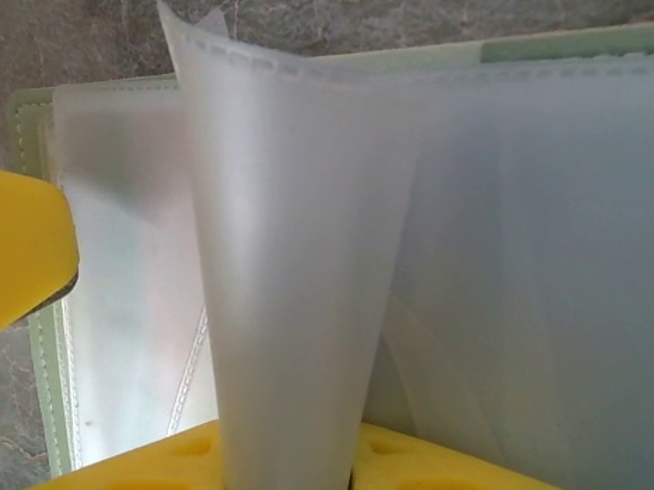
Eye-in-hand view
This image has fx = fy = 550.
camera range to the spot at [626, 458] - 7.3 centimeters
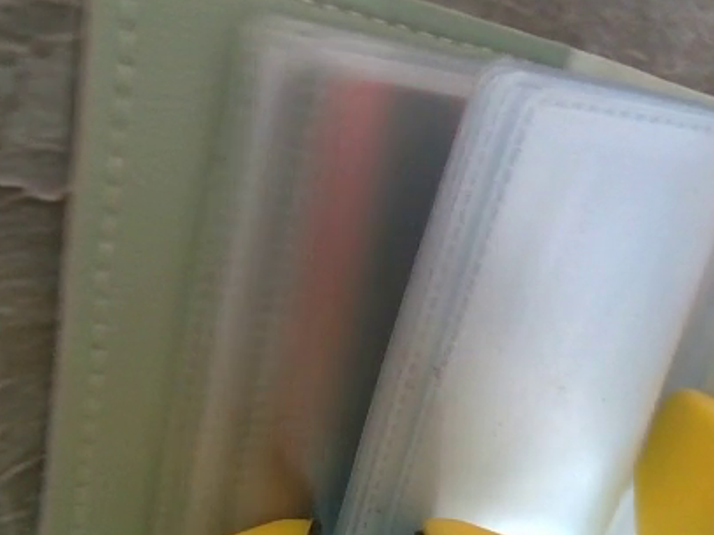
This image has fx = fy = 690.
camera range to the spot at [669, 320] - 11.3 centimeters
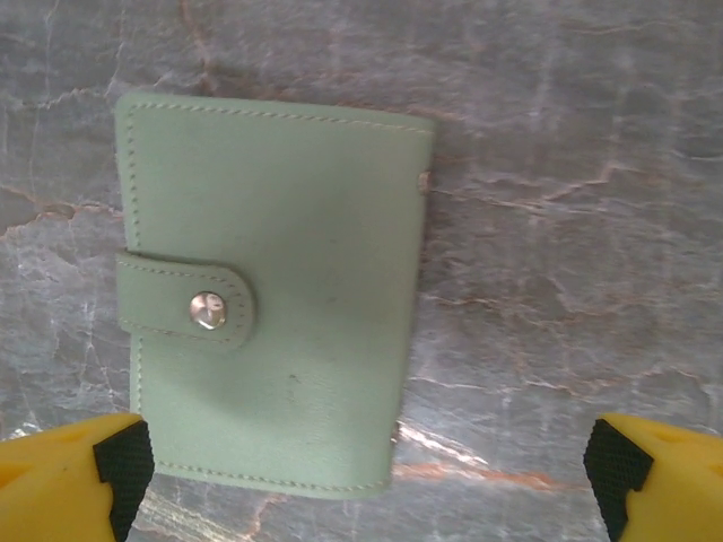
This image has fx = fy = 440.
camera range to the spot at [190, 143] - 11.0 centimeters
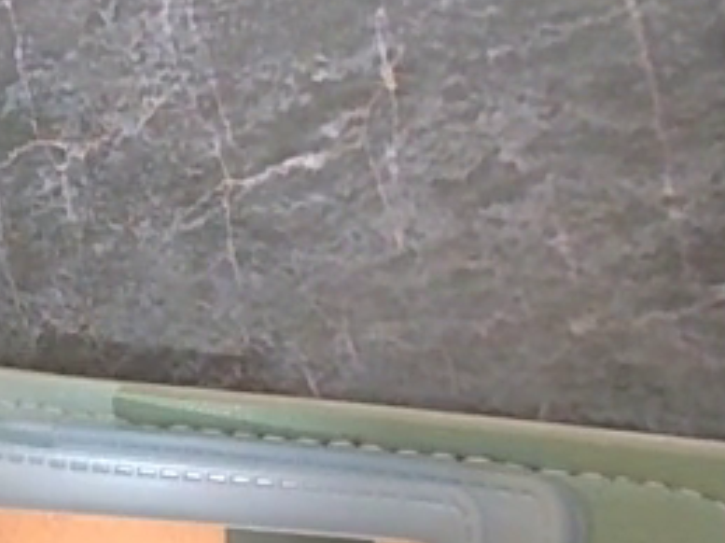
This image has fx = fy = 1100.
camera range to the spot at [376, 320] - 9.0 centimeters
